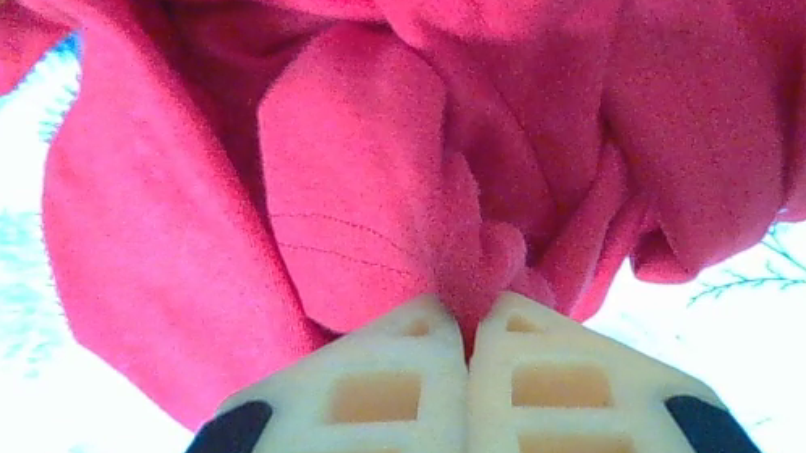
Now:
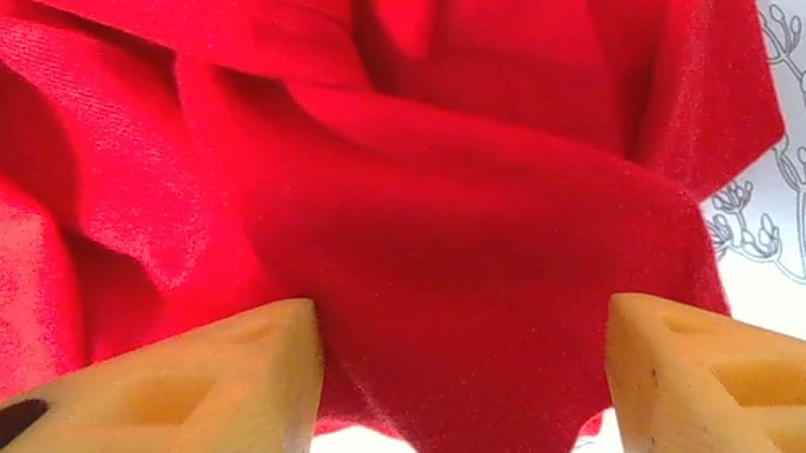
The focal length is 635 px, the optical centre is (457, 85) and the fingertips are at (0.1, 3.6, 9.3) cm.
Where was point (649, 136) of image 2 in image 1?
[799, 133]
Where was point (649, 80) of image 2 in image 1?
[794, 86]
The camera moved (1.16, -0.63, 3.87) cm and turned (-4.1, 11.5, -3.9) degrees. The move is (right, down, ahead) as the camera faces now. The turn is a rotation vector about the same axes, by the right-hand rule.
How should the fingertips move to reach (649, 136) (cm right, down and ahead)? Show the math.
In image 1: (799, 133)
Lens distortion: small
With the camera's turn undone = (799, 133) rotated by (4.1, -11.5, 3.9) degrees = (646, 102)
Shift in y = 102 - 136 = -34 px
Pixels from centre = 102 - 85 = 17 px
Depth = (focal length * move down - pixels from centre * move ahead) / shift = (635 * (-0.63) - 17 * 3.87) / (-34) = (-400.05 - 65.79) / (-34) = -465.84 / (-34) = 13.7 cm
Right of the camera = (x - centre x) * depth / focal length = (649 - 457) * 13.7 / 635 = 4.1 cm
Down from the camera = (y - centre y) * depth / focal length = (136 - 85) * 13.7 / 635 = 1.1 cm
From the fingertips = (right, down, depth) - fingertips = (4.1, 1.1, 13.7) - (0.1, 3.6, 9.3) = (4.0, -2.5, 4.4) cm
Would closing now pinch that exact spot? no
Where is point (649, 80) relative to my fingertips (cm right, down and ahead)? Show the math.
In image 1: (794, 86)
Lens distortion: small
With the camera's turn undone = (794, 86) rotated by (4.1, -11.5, 3.9) degrees = (646, 59)
Shift in y = 59 - 80 = -21 px
Pixels from centre = 59 - 85 = -26 px
Depth = (focal length * move down - pixels from centre * move ahead) / shift = (635 * (-0.63) - (-26) * 3.87) / (-21) = (-400.05 - (-100.62)) / (-21) = -299.43 / (-21) = 14.3 cm
Right of the camera = (x - centre x) * depth / focal length = (649 - 457) * 14.3 / 635 = 4.3 cm
Down from the camera = (y - centre y) * depth / focal length = (80 - 85) * 14.3 / 635 = -0.1 cm
From the fingertips = (right, down, depth) - fingertips = (4.3, -0.1, 14.3) - (0.1, 3.6, 9.3) = (4.2, -3.7, 5.0) cm
Would closing now pinch that exact spot? no
